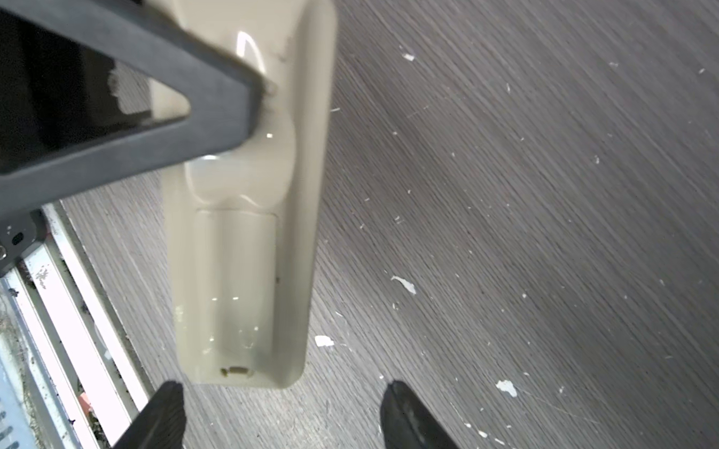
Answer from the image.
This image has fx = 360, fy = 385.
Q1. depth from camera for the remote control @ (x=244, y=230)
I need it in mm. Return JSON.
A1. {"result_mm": 94}

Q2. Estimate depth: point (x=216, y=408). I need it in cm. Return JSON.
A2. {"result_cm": 23.1}

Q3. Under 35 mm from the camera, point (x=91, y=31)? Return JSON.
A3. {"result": false}

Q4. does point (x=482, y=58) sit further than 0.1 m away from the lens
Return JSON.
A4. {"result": true}

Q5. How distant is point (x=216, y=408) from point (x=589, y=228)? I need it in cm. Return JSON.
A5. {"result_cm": 24.7}

